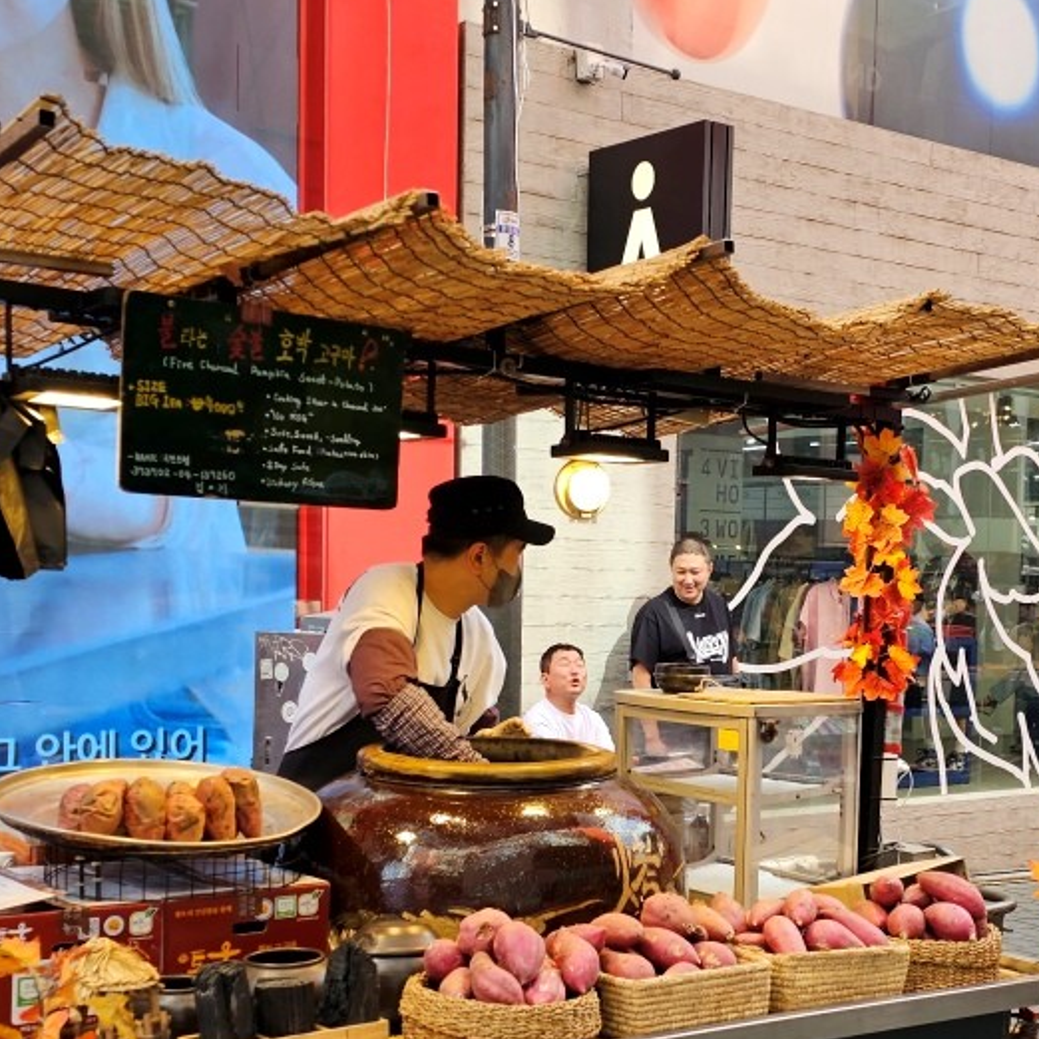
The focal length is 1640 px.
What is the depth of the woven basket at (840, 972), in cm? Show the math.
Endpoints: (771, 985), (909, 967)
Real size ≈ 32.2 cm
Size in the image = √((909 - 771)² + (985 - 967)²) = 139 px
Distance = focal length × real size / size in the image = 1640 × 32.2 / 139 = 379.9 cm
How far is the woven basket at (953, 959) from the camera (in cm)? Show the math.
Endpoints: (908, 968), (1002, 953)
Real size ≈ 23.8 cm
Size in the image = √((1002 - 908)² + (968 - 953)²) = 95 px
Distance = focal length × real size / size in the image = 1640 × 23.8 / 95 = 410.9 cm
